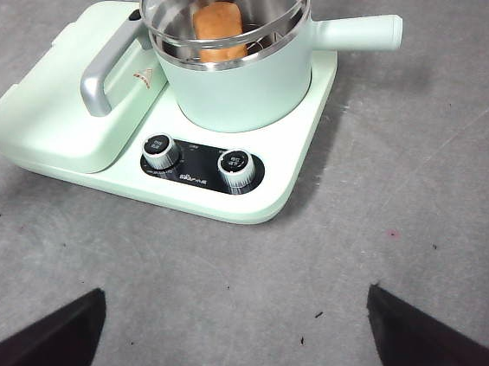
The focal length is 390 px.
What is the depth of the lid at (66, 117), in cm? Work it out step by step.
Real span ≈ 18.3 cm
Edges: (27, 161), (139, 40)
Span in the image = √((139 − 27)² + (161 − 40)²) = 165 px
Depth = focal length × real span / span in the image = 390 × 18.3 / 165 = 43.3 cm
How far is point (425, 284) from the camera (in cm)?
34.3
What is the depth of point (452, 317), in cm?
32.4
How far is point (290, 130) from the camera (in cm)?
39.4
